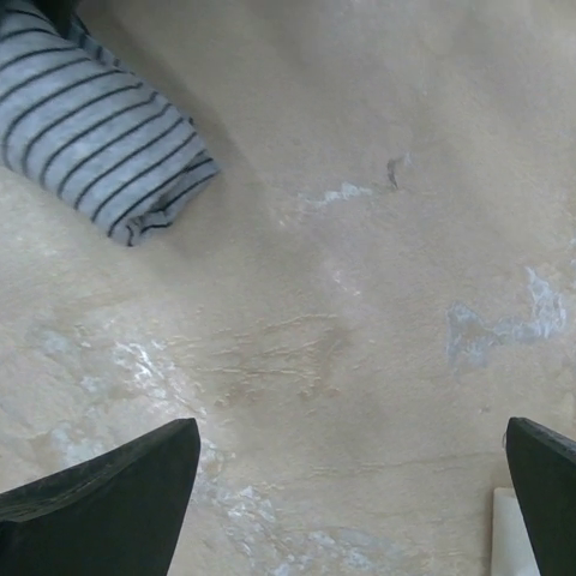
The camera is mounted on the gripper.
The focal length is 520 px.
<question>Is the grey-and-white striped cloth underwear still farther away than 1 inch along the line the tool tip is pointing?</question>
<answer>yes</answer>
<question>Looking at the image, how far left or right of the fingertips is the grey-and-white striped cloth underwear?</question>
<answer>3.4 inches left</answer>
